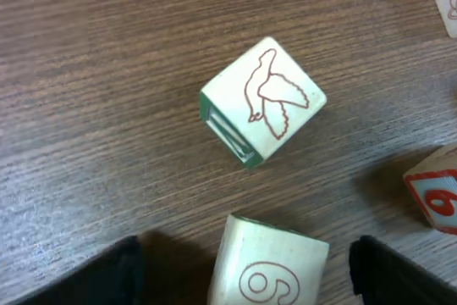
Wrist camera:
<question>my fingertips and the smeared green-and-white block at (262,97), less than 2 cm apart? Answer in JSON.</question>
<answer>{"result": false}</answer>
